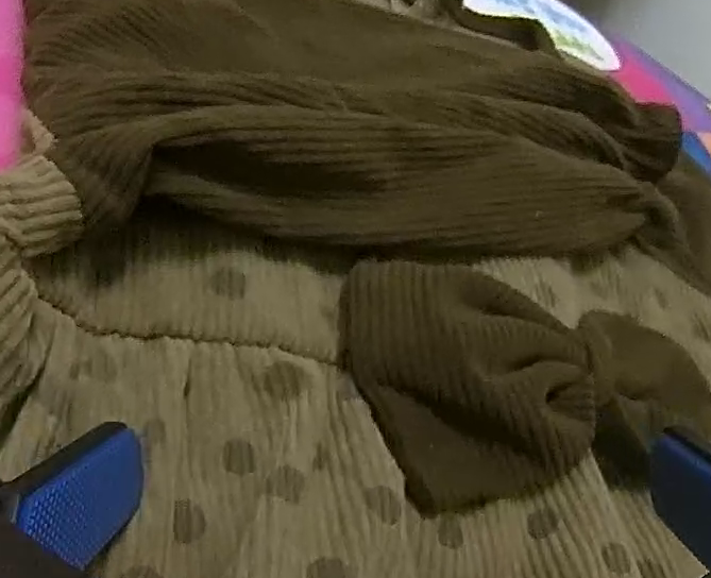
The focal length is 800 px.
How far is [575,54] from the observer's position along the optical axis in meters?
0.416

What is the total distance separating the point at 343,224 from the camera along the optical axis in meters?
0.213

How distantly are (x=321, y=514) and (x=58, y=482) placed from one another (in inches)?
2.76

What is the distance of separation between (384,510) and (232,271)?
7.0cm

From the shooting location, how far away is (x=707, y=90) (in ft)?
3.118

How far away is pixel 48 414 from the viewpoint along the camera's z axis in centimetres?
14.6

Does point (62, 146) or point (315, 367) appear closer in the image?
point (62, 146)

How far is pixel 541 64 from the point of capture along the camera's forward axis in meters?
0.285

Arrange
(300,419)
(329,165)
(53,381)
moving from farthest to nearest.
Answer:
(329,165), (300,419), (53,381)

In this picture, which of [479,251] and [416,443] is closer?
[416,443]

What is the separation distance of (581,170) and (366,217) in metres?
0.092

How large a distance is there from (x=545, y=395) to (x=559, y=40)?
0.283 meters

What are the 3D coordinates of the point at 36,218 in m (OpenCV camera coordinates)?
(-0.065, -0.014, 0.153)

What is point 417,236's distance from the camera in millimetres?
225

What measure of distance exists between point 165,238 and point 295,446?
2.39 inches

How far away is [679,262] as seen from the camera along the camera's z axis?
0.303 meters

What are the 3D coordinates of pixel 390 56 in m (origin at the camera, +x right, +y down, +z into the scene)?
(0.012, -0.082, 0.275)

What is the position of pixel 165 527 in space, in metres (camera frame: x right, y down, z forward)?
(-0.037, 0.046, 0.147)

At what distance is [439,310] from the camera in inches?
7.99

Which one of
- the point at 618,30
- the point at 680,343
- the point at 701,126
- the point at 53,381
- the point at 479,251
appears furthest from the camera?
the point at 618,30

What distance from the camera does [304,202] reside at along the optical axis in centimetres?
20.7

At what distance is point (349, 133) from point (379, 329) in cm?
5.3

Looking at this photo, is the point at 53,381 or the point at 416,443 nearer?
the point at 53,381
